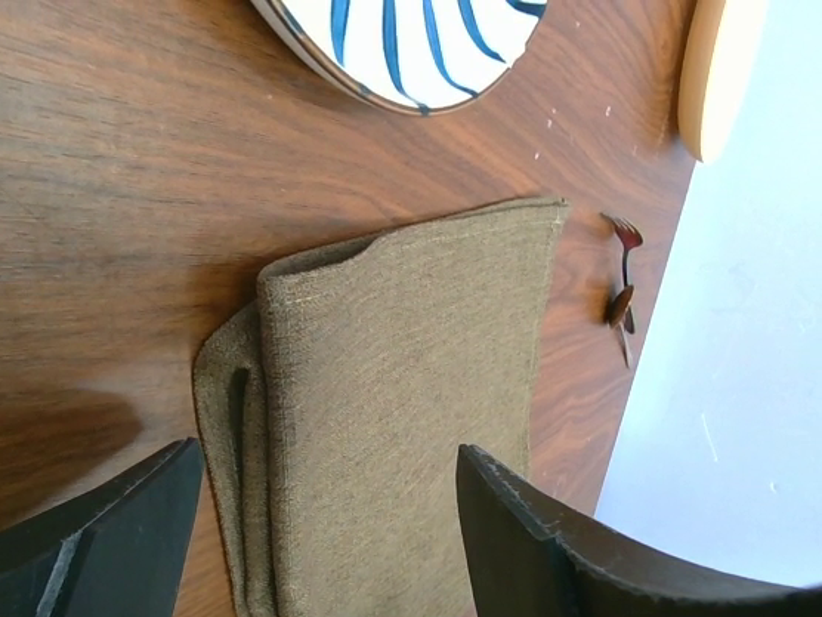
[request] How big is the gap between the gripper tips and the cloth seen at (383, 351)? No need to be exact. Tell me briefly.
[reply] My estimate: 0.09 metres.
